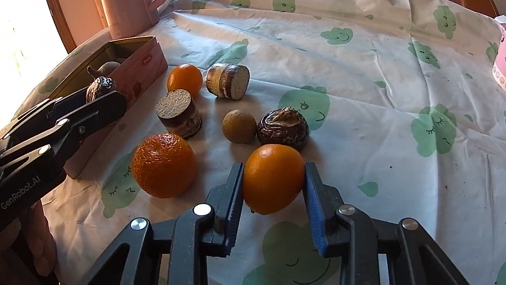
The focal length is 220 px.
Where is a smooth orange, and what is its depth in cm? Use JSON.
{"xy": [272, 177], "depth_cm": 10.0}
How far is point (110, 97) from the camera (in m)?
0.110
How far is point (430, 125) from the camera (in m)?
0.143
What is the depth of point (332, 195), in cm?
8.5
